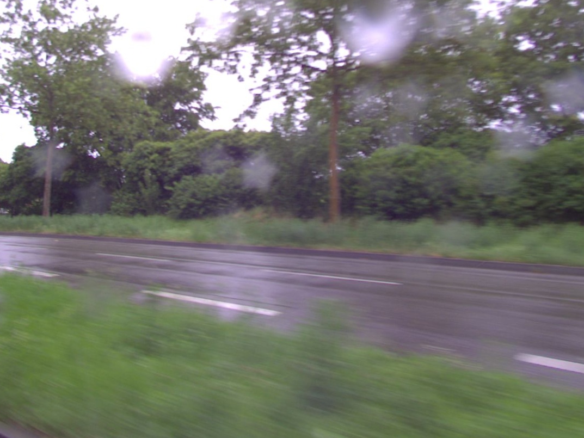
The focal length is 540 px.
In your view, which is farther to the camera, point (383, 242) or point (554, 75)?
point (554, 75)

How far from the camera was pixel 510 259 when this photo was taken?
1155 centimetres

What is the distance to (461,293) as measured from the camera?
12865 millimetres

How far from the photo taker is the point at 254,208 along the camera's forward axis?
2860 cm

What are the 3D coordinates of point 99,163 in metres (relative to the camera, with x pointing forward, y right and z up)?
(37.35, -13.69, 3.81)

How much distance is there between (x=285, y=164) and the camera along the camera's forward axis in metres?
26.7

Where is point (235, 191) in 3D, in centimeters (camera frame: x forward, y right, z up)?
(2838, -299, 144)

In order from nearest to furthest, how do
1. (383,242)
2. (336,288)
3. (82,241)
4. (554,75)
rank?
1. (383,242)
2. (336,288)
3. (82,241)
4. (554,75)

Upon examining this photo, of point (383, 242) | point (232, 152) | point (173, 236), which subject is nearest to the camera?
point (383, 242)

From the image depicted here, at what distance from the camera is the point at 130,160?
114 ft

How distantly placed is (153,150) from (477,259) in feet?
84.6

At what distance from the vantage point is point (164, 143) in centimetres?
3486

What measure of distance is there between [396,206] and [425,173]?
1692mm

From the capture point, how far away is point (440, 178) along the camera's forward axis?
71.3 feet

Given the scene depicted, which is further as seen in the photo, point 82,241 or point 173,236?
point 82,241

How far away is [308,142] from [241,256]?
1179cm

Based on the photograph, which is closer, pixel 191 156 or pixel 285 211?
pixel 285 211

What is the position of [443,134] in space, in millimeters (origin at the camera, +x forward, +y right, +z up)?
(27085, 7268, 3993)

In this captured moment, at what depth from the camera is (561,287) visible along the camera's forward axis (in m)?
11.0

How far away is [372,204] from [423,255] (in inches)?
401

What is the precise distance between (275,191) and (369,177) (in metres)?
4.41

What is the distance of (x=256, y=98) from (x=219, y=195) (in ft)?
35.1

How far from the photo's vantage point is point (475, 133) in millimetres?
27239
